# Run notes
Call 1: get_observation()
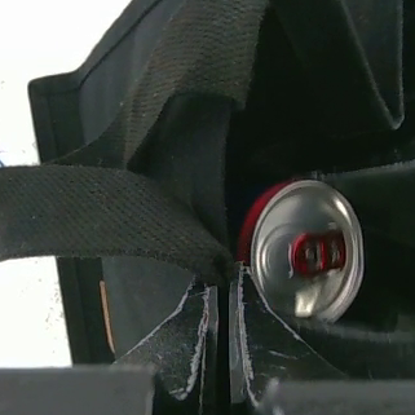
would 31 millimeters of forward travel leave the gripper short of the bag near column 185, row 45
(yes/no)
Yes.
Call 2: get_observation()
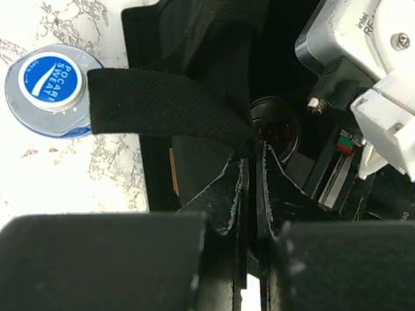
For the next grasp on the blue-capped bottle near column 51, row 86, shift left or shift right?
Left.
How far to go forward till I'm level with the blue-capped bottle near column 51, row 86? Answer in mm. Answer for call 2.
42 millimeters.
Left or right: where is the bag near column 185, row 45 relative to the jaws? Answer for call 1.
Left.
